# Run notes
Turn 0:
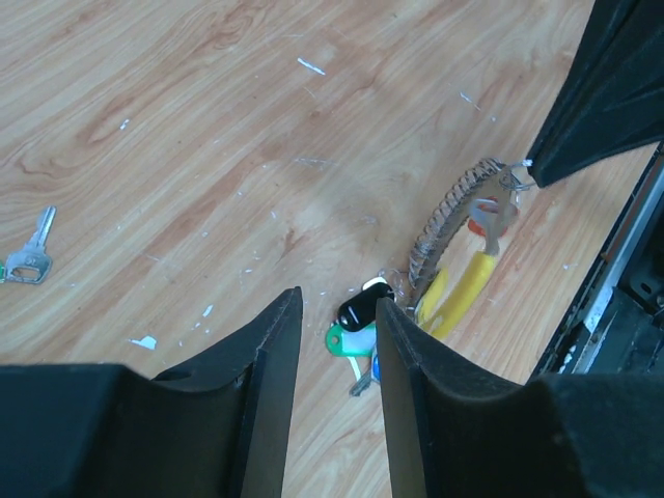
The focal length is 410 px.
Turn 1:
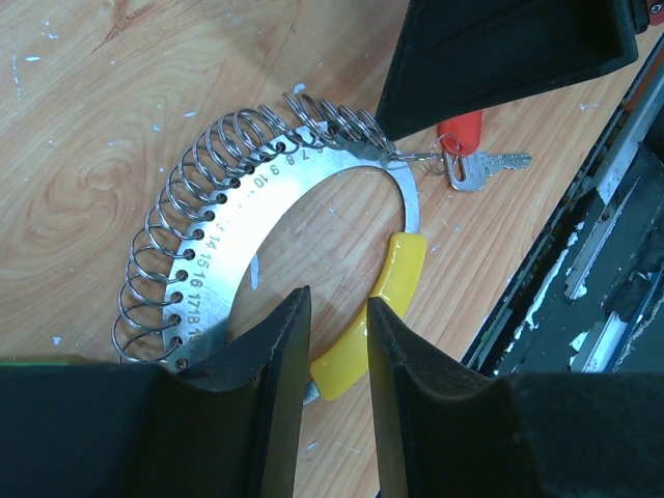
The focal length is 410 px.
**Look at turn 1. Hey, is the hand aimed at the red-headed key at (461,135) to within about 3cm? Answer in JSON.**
{"result": false}

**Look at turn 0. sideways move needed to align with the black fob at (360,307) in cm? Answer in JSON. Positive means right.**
{"right_cm": 1.4}

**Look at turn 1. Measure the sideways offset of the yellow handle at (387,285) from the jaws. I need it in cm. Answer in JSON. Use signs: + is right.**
{"right_cm": 2.2}

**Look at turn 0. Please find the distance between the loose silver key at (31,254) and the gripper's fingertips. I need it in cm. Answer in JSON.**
{"result_cm": 22.4}

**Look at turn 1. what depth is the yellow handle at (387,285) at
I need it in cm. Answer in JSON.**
{"result_cm": 17.6}

